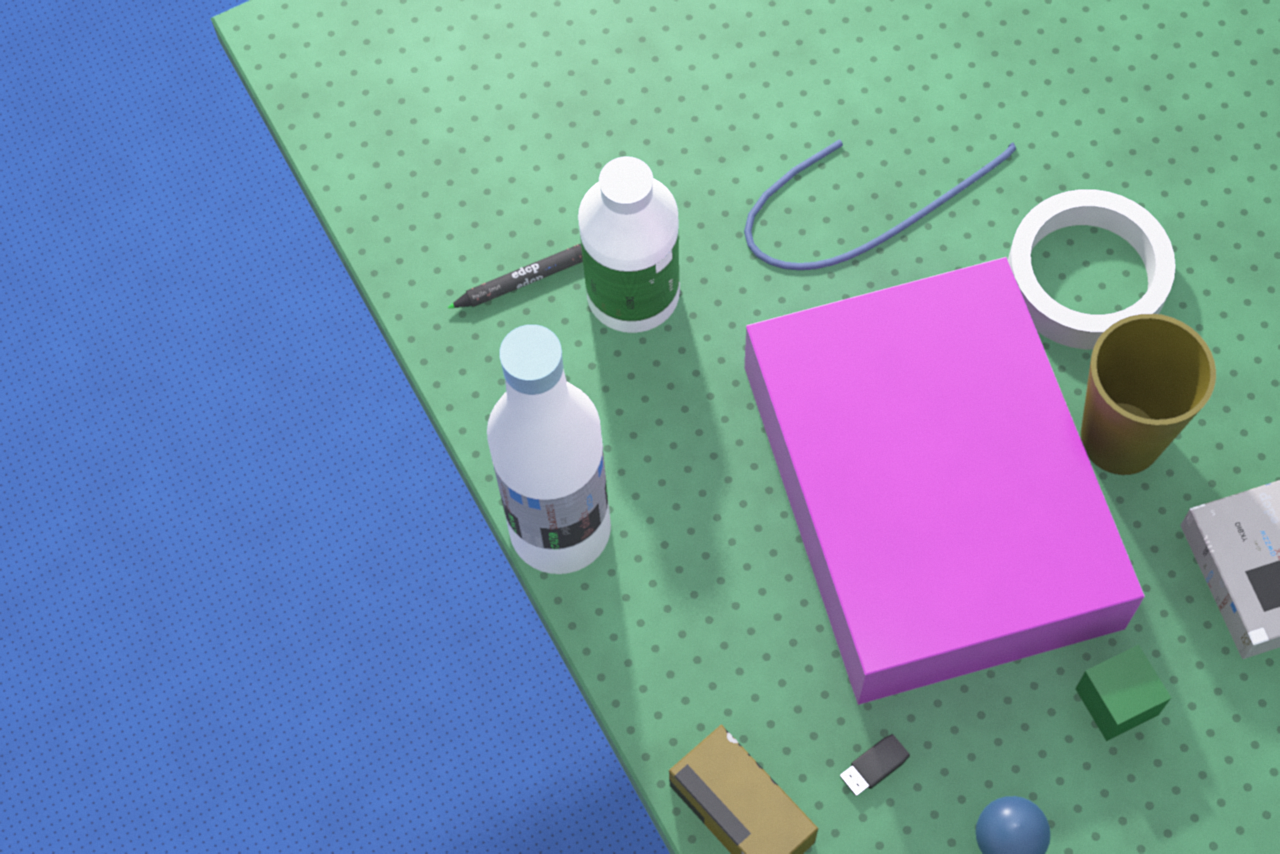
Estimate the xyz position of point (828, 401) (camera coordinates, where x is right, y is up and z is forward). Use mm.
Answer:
(108, 15, 1170)

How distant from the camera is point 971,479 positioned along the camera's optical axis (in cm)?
114.8

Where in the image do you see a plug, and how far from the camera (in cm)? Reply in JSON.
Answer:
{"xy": [875, 764], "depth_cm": 113.4}

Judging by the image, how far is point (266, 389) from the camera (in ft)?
6.875

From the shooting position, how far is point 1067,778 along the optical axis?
113.5 cm

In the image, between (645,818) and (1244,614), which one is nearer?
(1244,614)

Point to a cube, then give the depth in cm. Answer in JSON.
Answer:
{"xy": [1122, 692], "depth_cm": 111.9}

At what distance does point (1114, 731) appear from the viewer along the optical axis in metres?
1.127

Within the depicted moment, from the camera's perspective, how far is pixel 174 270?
2.156 meters

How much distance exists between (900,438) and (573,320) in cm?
22.6

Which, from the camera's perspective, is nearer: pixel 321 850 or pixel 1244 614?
pixel 1244 614

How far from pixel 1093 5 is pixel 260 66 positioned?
55.0 cm

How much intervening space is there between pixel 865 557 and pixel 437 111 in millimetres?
425

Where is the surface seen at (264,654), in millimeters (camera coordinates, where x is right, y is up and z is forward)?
(-364, -220, 1979)

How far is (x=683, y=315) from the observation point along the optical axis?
4.133 ft

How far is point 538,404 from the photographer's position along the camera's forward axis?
1.014 m

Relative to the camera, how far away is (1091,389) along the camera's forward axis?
1143 millimetres

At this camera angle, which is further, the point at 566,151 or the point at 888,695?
the point at 566,151

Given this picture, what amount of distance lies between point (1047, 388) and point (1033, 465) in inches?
1.94
